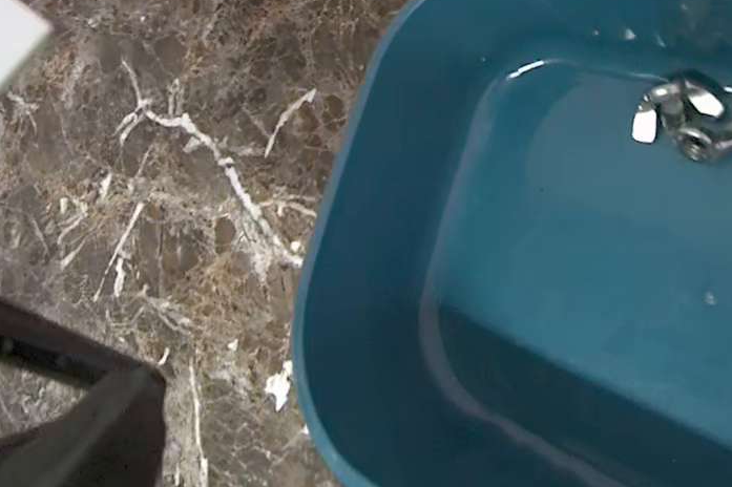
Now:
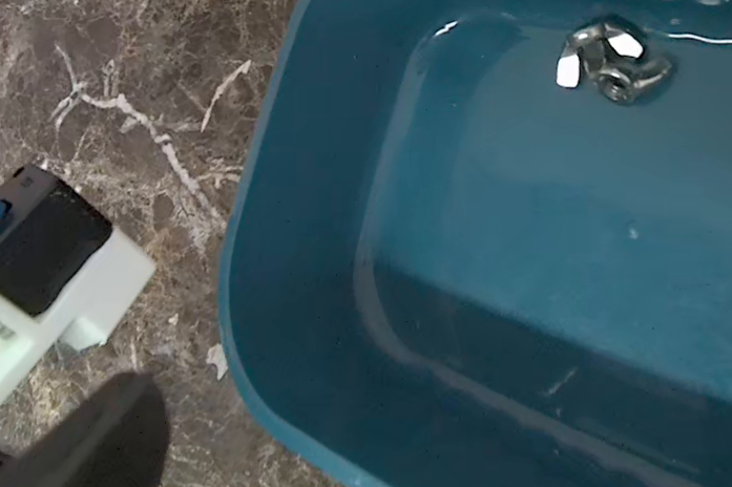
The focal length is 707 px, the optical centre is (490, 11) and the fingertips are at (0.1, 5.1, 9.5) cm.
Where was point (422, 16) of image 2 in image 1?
[494, 58]
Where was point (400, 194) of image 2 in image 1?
[468, 238]
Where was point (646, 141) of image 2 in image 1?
[727, 203]
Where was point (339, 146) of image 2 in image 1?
[410, 187]
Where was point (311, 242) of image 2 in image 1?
[379, 282]
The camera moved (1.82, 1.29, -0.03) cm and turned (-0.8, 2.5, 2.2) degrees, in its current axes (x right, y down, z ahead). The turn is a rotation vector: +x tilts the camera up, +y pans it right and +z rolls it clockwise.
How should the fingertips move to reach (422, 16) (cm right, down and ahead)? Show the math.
Match in image 1: (494, 58)
Lens distortion: small
Corrected for the turn = (494, 58) rotated by (0.8, -2.5, -2.2) degrees = (465, 49)
Disparity in x = 465 − 422 = 43 px
Pixels from centre = 465 − 490 = -25 px
Depth = (focal length × move right − pixels from centre × move ahead) ÷ disparity = (707 × 1.82 − (-25) × (-0.03)) ÷ 43 = (1286.74 − 0.75) ÷ 43 = 1285.99 ÷ 43 = 29.9 cm
Right of the camera = (x − centre x) × depth ÷ focal length = (422 − 490) × 29.9 ÷ 707 = -2.9 cm
Down from the camera = (y − centre y) × depth ÷ focal length = (16 − 11) × 29.9 ÷ 707 = 0.2 cm
From the fingertips = (right, down, depth) − fingertips = (-2.9, 0.2, 29.9) − (0.1, 5.1, 9.5) = (-3.0, -4.9, 20.4) cm
Between the fingers? no
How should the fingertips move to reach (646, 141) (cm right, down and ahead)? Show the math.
Match in image 1: (727, 203)
Lens distortion: small
Corrected for the turn = (727, 203) rotated by (0.8, -2.5, -2.2) degrees = (699, 181)
Disparity in x = 699 − 646 = 53 px
Pixels from centre = 699 − 490 = 209 px
Depth = (focal length × move right − pixels from centre × move ahead) ÷ disparity = (707 × 1.82 − 209 × (-0.03)) ÷ 53 = (1286.74 − (-6.27)) ÷ 53 = 1293.01 ÷ 53 = 24.4 cm
Right of the camera ≈ 5.4 cm
Down from the camera ≈ 4.2 cm
From the fingertips = (right, down, depth) − fingertips = (5.4, 4.2, 24.4) − (0.1, 5.1, 9.5) = (5.3, -0.9, 14.9) cm
Between the fingers? no
